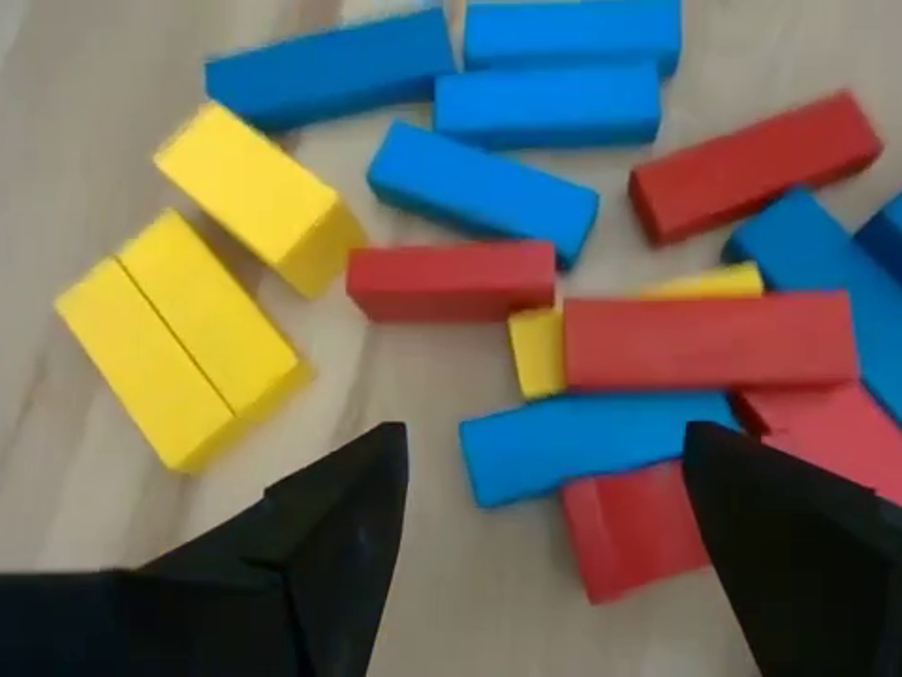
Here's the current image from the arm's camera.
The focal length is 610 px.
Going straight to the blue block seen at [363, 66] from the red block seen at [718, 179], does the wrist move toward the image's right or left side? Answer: Left
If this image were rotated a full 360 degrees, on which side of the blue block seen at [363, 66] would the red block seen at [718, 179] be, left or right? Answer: Right
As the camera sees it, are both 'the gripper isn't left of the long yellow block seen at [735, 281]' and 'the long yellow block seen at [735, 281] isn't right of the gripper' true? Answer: No
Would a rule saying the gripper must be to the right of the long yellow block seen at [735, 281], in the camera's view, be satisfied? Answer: No
